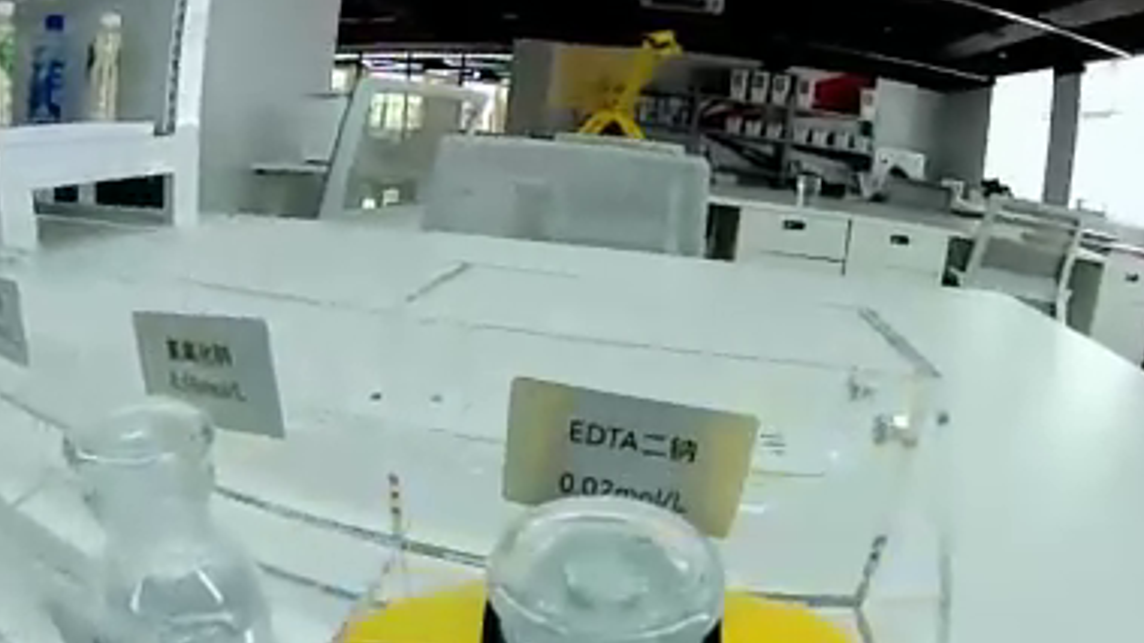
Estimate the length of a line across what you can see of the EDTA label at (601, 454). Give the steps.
Real size: about 5.0 cm
Endpoints: (505, 438), (746, 478)
Apparent size = sqrt((746 - 505)^2 + (478 - 438)^2) = 244 px
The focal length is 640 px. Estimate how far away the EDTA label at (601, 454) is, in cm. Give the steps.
Depth = focal length * real size / apparent size = 640 * 5.0 / 244 = 13.1 cm
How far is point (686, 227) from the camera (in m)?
0.98
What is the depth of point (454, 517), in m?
0.13
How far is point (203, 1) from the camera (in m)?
0.81
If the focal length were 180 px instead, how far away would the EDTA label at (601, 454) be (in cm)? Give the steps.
Depth = focal length * real size / apparent size = 180 * 5.0 / 244 = 3.7 cm
